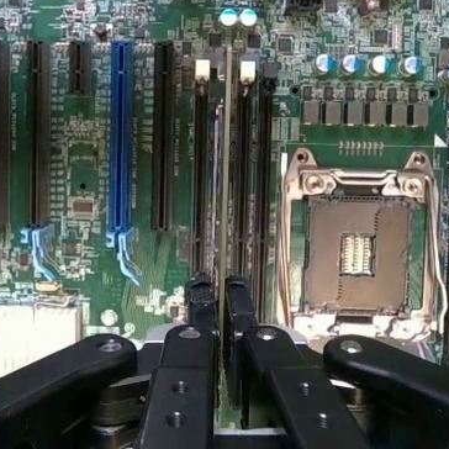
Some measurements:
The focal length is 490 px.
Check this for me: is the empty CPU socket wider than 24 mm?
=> Yes.
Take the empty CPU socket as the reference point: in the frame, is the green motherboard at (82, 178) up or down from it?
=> up
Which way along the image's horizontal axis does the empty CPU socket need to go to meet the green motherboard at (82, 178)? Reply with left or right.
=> left
